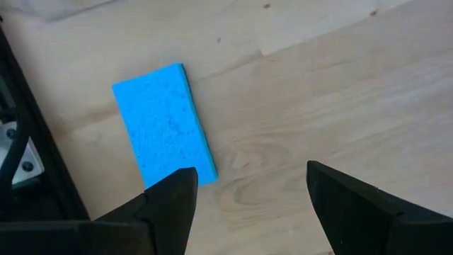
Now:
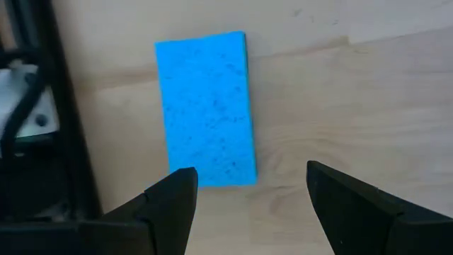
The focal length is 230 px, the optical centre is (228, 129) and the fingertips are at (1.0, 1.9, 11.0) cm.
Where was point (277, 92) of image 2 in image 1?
[218, 103]
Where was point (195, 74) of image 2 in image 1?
[149, 102]
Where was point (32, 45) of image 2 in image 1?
[9, 107]
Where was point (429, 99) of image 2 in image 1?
[333, 87]
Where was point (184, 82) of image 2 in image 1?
[141, 111]
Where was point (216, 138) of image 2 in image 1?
[177, 150]
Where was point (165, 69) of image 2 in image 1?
[124, 103]
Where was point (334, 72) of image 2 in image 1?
[257, 79]
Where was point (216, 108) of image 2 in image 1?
[171, 126]
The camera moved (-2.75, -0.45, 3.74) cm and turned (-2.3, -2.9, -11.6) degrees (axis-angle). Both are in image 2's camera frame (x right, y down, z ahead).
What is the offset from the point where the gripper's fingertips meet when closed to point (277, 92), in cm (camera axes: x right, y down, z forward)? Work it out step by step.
Match in image 1: (218, 103)
Lens distortion: small
Without the rotation = (218, 103) rotated by (2.3, 2.9, 11.6) degrees = (236, 93)
Parallax in x = 236 − 277 = -41 px
Pixels from centre = 236 − 228 = 8 px
Depth = (focal length × move right − pixels from centre × move ahead) / parallax = (230 × (-2.75) − 8 × 3.74) / (-41) = (-632.5 − 29.92) / (-41) = -662.42 / (-41) = 16.2 cm
Right of the camera = (x − centre x) × depth / focal length = (277 − 228) × 16.2 / 230 = 3.5 cm
Down from the camera = (y − centre y) × depth / focal length = (92 − 129) × 16.2 / 230 = -2.6 cm
From the fingertips = (right, down, depth) − fingertips = (3.5, -2.6, 16.2) − (1.0, 1.9, 11.0) = (2.5, -4.5, 5.2) cm
If I closed now, would that point be between the fingertips? no
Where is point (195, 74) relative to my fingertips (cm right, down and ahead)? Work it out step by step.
Match in image 1: (149, 102)
Lens distortion: small
Without the rotation = (149, 102) rotated by (2.3, 2.9, 11.6) degrees = (169, 79)
Parallax in x = 169 − 195 = -26 px
Pixels from centre = 169 − 228 = -59 px
Depth = (focal length × move right − pixels from centre × move ahead) / parallax = (230 × (-2.75) − (-59) × 3.74) / (-26) = (-632.5 − (-220.66)) / (-26) = -411.84 / (-26) = 15.8 cm
Right of the camera = (x − centre x) × depth / focal length = (195 − 228) × 15.8 / 230 = -2.3 cm
Down from the camera = (y − centre y) × depth / focal length = (74 − 129) × 15.8 / 230 = -3.8 cm
From the fingertips = (right, down, depth) − fingertips = (-2.3, -3.8, 15.8) − (1.0, 1.9, 11.0) = (-3.3, -5.7, 4.8) cm
If I closed now, would that point be between the fingertips? no
